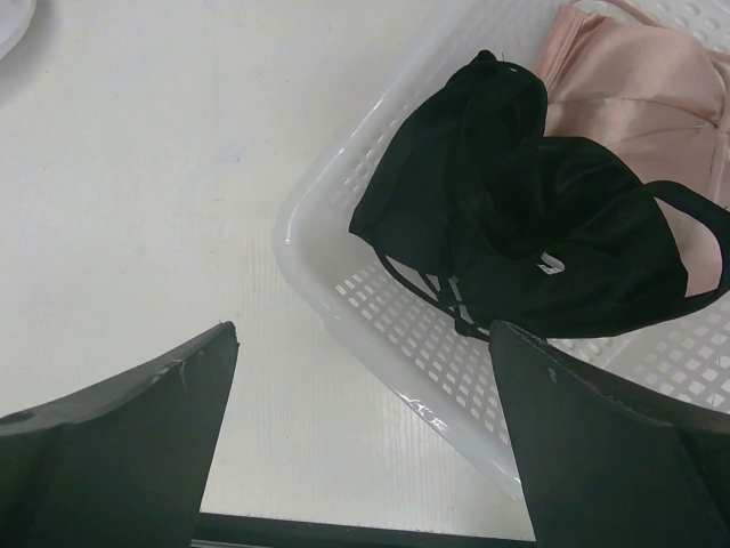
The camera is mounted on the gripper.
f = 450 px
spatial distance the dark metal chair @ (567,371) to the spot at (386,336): no dark metal chair visible
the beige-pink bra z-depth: 10.1 inches
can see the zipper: no
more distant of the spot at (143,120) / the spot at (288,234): the spot at (143,120)
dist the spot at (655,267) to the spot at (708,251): 1.0 inches
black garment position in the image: (513,228)
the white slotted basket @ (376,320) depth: 10.1 inches
